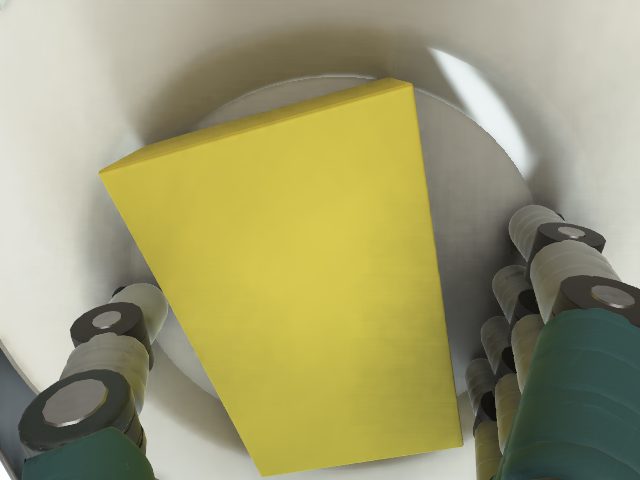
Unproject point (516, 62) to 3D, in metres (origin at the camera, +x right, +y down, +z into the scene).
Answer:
(0.054, -0.048, 0.102)

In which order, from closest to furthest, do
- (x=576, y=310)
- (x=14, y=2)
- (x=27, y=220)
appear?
(x=576, y=310) < (x=14, y=2) < (x=27, y=220)

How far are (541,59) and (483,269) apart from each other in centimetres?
7.3

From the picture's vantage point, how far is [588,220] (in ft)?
0.404

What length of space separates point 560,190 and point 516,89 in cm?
3.9

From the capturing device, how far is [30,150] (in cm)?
11.3

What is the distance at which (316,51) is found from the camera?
0.347ft

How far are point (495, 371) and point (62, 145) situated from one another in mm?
160

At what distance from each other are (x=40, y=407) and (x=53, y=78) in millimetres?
86

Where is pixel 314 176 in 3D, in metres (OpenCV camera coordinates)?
(-0.001, -0.016, 0.094)

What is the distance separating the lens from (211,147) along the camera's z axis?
3.57 inches

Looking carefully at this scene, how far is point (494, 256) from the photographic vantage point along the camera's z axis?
139 mm

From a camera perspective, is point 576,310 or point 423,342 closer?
point 576,310

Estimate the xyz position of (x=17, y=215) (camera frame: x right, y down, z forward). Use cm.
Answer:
(-9.9, -0.8, 12.3)

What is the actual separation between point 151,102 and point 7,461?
183 millimetres

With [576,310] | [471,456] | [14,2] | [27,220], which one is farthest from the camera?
[471,456]

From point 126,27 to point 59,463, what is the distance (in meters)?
0.104

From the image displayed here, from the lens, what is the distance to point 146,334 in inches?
4.87

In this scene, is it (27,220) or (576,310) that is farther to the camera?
(27,220)

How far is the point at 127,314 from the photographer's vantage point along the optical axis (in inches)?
4.76

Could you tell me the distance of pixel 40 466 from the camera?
0.246 feet

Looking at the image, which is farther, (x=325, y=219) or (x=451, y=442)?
(x=451, y=442)

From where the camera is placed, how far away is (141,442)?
0.097 metres
